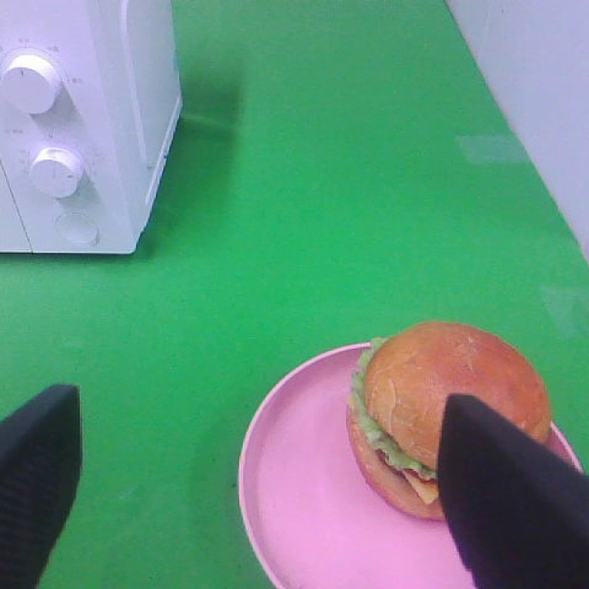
### The burger at pixel (415,387) is to the right of the end effector, true? (Y/N)
Y

### The pink plate at pixel (303,503) is to the right of the end effector, true? (Y/N)
Y

### I want to know how far the burger at pixel (415,387) is from the camera. In cm, please. Tell me briefly.
Approximately 34.2 cm.

### Along the gripper's own up/down axis, how far is the pink plate at pixel (303,503) from the gripper's pointing line? In cm, please. Tell me briefly.
Estimate: 20.2 cm down.

### What is the projected distance from the fingertips to the pink plate at pixel (303,503) along the approach direction? In cm, please. Tell me briefly.
Approx. 20.9 cm.

